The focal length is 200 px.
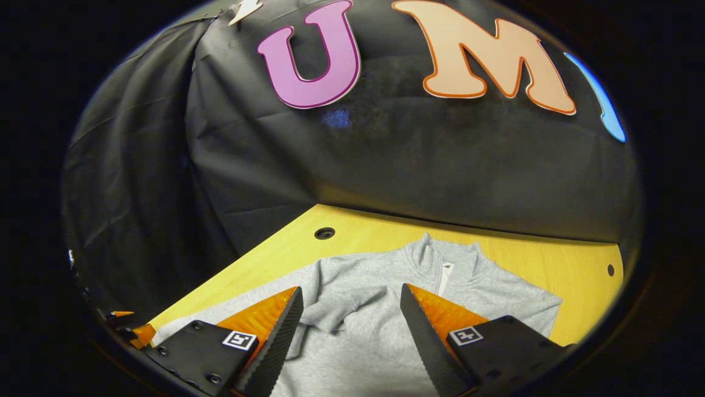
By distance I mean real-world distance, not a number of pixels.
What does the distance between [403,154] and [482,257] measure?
0.291 m

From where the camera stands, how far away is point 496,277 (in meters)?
0.244

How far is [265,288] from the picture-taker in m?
0.321

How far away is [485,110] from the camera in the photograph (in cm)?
27.2

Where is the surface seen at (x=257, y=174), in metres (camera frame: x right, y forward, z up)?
(-0.299, 0.560, 0.089)

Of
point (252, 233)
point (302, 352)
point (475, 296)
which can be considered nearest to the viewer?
point (302, 352)

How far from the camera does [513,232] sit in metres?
0.345

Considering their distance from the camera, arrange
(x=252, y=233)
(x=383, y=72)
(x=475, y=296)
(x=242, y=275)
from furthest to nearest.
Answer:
(x=252, y=233)
(x=242, y=275)
(x=383, y=72)
(x=475, y=296)

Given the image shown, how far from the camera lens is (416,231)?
460 millimetres

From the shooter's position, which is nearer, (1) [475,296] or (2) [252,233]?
(1) [475,296]

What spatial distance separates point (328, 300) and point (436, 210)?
326mm

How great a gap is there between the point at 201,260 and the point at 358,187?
776 mm

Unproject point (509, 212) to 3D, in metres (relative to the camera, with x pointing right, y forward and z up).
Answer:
(0.351, 0.332, -0.031)

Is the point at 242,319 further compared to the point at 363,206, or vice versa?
the point at 363,206

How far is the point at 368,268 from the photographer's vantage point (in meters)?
0.359

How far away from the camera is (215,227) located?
2.277ft

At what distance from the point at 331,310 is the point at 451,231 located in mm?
344

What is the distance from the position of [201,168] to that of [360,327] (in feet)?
2.493

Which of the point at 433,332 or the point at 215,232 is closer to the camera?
the point at 433,332

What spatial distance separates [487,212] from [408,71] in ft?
1.234

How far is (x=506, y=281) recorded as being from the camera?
0.752 ft

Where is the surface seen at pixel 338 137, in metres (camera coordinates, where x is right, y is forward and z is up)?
(-0.033, 0.433, 0.160)

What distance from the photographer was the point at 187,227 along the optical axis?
575 millimetres
